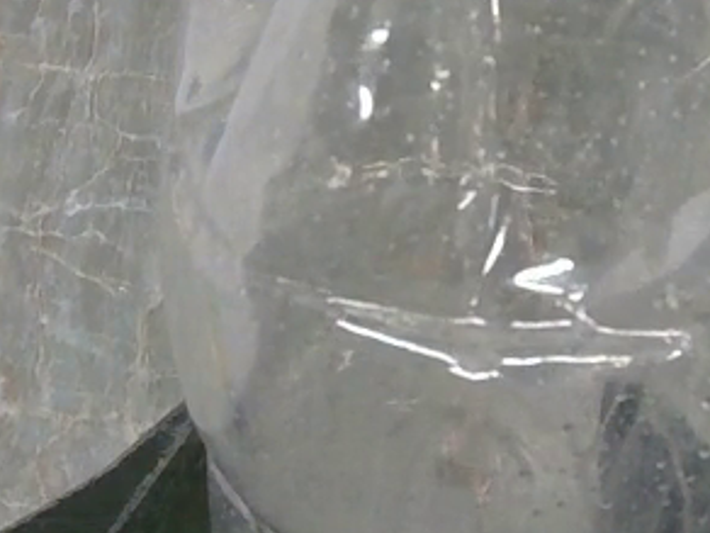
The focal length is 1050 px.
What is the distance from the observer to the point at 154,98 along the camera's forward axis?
283 millimetres

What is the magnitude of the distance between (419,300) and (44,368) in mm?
240

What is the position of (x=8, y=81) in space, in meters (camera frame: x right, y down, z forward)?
(-0.094, -0.051, 0.298)

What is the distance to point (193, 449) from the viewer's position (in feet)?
0.390

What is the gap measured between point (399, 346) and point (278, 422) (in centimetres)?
1.2

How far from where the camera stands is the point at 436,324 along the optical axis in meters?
0.079

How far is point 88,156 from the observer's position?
291mm

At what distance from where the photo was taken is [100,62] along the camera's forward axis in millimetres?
288

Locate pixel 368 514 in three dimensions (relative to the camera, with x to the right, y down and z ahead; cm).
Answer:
(0.1, 1.9, 8.1)

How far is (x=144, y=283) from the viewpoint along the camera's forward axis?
0.946 feet

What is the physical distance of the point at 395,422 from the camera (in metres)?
0.079

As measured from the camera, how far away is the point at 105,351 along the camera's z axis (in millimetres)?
294

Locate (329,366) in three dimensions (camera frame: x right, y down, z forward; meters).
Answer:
(-0.002, 0.008, 0.081)

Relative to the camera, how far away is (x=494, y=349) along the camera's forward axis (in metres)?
0.079
